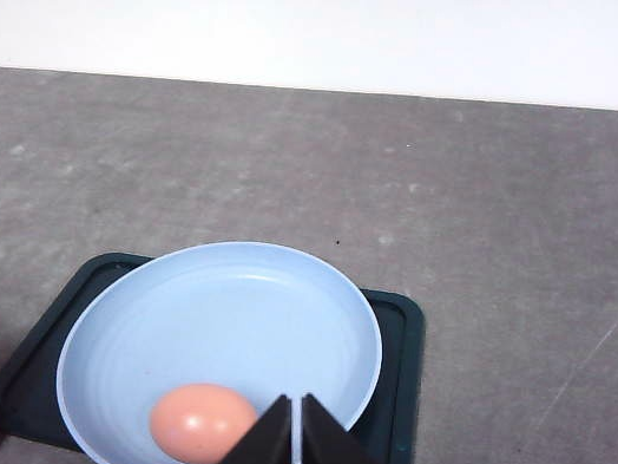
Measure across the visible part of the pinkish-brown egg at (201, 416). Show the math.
Physical span ≈ 4.6 cm
Edges: (167, 454), (228, 388)
Apparent span = sqrt((228 - 167)^2 + (454 - 388)^2) = 90 px
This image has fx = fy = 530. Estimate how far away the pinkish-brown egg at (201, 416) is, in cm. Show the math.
Distance = focal length * physical span / apparent span = 530 * 4.6 / 90 = 27.1 cm
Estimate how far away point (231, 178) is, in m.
0.53
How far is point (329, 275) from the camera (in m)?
0.38
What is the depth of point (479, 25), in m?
0.59
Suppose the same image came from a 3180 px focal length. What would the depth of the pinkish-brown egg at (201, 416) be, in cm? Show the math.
Distance = focal length * physical span / apparent span = 3180 * 4.6 / 90 = 162.5 cm
